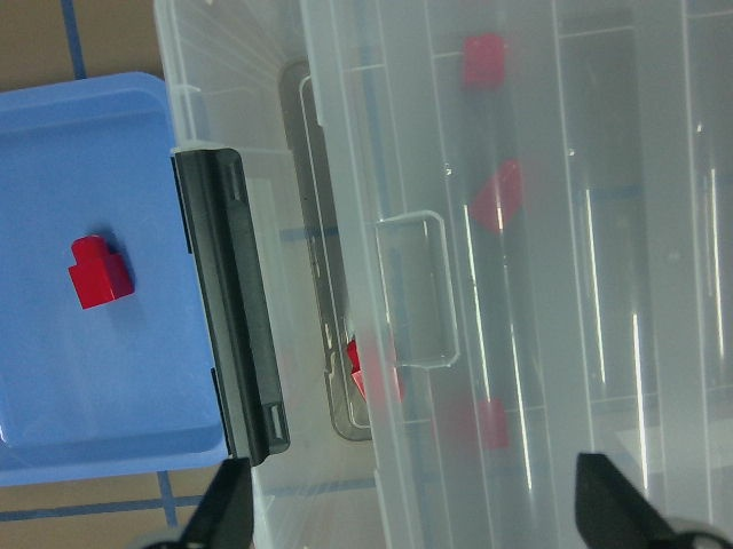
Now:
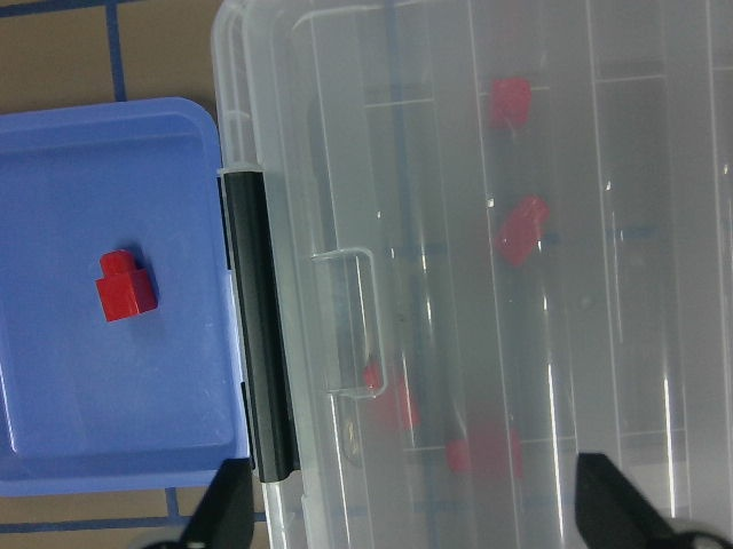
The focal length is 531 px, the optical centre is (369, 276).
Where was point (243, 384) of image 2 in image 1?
[213, 370]
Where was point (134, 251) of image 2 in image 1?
[106, 235]
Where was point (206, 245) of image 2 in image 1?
[180, 226]
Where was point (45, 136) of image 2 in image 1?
[4, 121]
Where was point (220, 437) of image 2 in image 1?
[207, 419]
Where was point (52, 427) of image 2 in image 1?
[39, 416]
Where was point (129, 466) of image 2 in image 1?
[119, 451]
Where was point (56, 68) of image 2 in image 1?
[11, 47]
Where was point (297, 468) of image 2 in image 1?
[272, 452]
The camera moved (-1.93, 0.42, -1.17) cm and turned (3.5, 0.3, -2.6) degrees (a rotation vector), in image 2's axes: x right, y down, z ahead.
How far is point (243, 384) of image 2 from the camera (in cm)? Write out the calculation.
In image 1: (213, 370)
Lens distortion: small
With the camera's turn undone = (213, 370) rotated by (-3.5, -0.3, 2.6) degrees = (203, 397)
Shift in x = 203 - 243 = -40 px
Pixels from centre = 203 - 369 = -166 px
Depth = (focal length * move right - pixels from centre * move ahead) / shift = (531 * (-1.93) - (-166) * (-1.17)) / (-40) = (-1024.83 - 194.22) / (-40) = -1219.05 / (-40) = 30.5 cm
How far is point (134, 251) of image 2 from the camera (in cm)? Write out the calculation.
In image 1: (106, 235)
Lens distortion: small
With the camera's turn undone = (106, 235) rotated by (-3.5, -0.3, 2.6) degrees = (105, 256)
Shift in x = 105 - 134 = -29 px
Pixels from centre = 105 - 369 = -264 px
Depth = (focal length * move right - pixels from centre * move ahead) / shift = (531 * (-1.93) - (-264) * (-1.17)) / (-29) = (-1024.83 - 308.88) / (-29) = -1333.71 / (-29) = 46.0 cm
